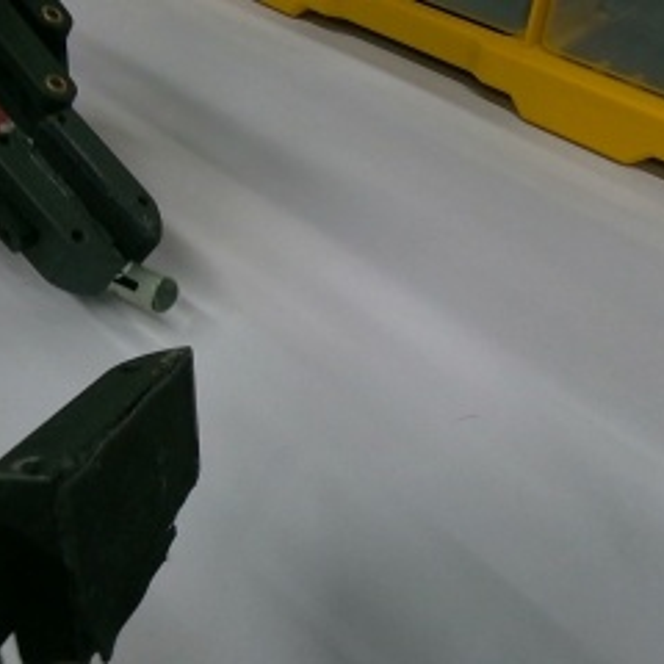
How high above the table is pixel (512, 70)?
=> It's 0.7 inches up.
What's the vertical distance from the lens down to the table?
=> The camera is at 5.1 inches.
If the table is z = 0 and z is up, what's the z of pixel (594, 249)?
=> Its height is 0.0 inches.
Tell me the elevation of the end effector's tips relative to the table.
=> I'd estimate 1.6 inches.
